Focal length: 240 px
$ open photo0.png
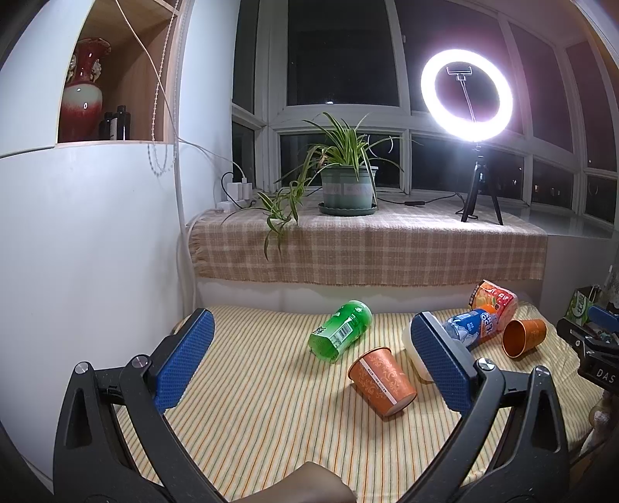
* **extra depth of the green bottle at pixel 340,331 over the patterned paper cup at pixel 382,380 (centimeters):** 10.8
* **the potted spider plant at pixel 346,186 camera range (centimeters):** 52.8
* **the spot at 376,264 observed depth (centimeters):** 47.2
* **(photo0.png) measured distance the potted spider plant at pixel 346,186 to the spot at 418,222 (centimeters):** 18.2
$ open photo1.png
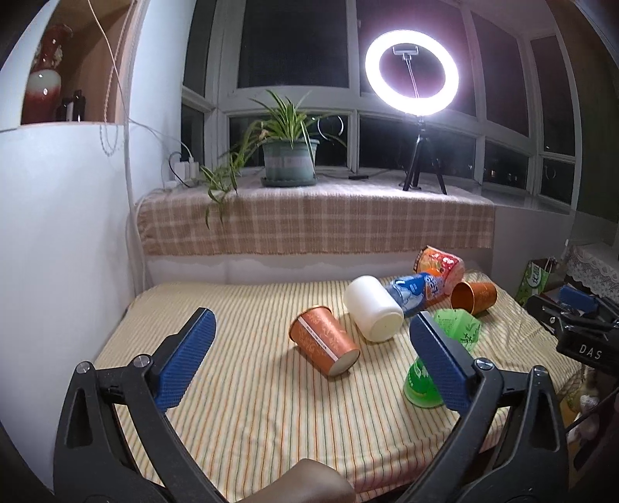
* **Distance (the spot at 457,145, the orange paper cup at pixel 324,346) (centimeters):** 148.9
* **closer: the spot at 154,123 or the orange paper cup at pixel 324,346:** orange paper cup at pixel 324,346
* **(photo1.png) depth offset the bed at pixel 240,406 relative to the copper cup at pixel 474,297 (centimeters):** -10.6
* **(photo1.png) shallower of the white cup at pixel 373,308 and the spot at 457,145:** white cup at pixel 373,308
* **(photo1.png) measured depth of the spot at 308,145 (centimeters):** 53.7
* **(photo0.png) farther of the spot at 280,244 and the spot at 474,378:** spot at 280,244
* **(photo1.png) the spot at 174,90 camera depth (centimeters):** 55.0
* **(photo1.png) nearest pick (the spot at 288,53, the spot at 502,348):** spot at 502,348
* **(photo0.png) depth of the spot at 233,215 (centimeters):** 56.6
